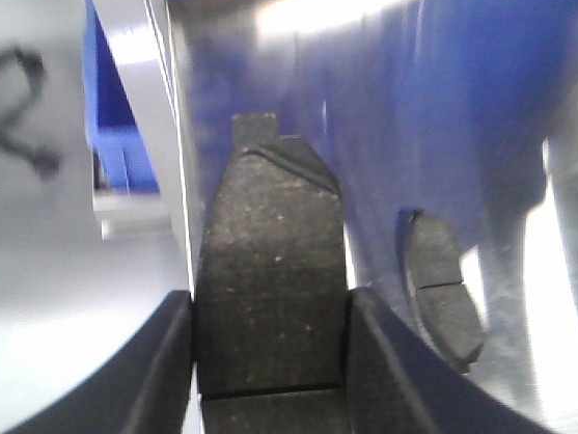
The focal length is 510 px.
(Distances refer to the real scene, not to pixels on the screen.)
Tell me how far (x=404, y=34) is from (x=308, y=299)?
0.41 meters

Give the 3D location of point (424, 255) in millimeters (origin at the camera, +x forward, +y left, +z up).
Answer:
(356, -93, -27)

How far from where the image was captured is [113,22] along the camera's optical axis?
0.47m

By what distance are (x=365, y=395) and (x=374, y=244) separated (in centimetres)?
26.7

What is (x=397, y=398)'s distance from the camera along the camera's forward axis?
0.287 ft

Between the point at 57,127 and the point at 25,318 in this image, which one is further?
the point at 57,127

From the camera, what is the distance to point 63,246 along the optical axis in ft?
3.84

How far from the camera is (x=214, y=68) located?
17.27 inches

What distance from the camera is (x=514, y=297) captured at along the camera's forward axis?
0.35 m

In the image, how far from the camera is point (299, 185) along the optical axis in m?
0.12

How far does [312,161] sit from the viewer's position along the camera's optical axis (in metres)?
0.12

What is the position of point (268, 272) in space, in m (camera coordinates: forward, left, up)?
(0.112, 0.004, -0.012)

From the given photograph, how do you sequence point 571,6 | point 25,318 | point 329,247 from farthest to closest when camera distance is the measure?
point 25,318 > point 571,6 > point 329,247

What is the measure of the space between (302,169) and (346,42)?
0.37m

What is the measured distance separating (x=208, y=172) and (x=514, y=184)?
23.4 cm

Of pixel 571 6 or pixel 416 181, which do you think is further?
pixel 571 6

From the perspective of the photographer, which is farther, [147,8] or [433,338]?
[147,8]

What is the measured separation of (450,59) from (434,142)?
97 millimetres

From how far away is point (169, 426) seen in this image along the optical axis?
8.4 cm

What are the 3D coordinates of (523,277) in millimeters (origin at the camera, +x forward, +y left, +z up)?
(361, -161, -41)

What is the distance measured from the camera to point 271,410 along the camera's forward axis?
4.46 inches

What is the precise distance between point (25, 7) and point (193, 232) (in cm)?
149.0

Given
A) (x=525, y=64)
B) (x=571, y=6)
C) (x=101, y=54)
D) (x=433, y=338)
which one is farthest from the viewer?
(x=101, y=54)
